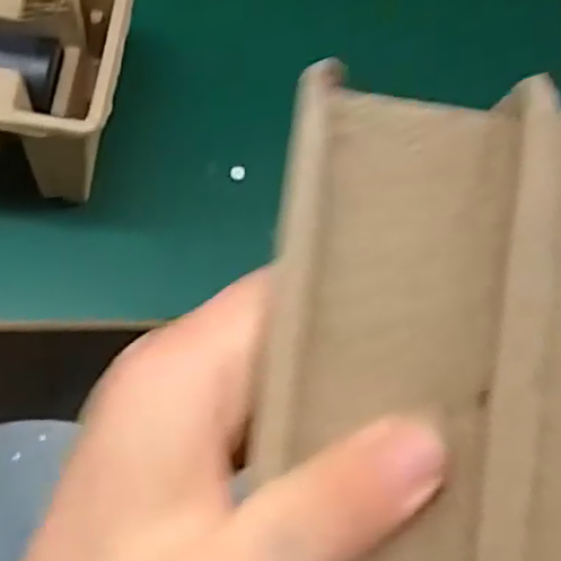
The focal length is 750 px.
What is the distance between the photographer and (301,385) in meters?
0.16

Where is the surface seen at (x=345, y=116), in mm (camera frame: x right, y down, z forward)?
(13, -36, 170)

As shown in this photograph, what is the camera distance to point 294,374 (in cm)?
16.4

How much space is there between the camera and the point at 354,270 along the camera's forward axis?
0.557ft

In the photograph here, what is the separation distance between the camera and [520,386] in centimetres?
16.0

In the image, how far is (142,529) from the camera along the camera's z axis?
14.6 centimetres

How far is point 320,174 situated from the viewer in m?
0.17

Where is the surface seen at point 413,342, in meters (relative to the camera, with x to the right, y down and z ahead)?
(0.028, 0.013, 0.172)

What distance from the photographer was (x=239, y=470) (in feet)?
0.53

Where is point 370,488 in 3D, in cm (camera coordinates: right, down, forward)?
(1.7, 4.1, 15.7)

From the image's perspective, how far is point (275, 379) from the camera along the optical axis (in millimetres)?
163

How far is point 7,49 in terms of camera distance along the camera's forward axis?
42.4 cm
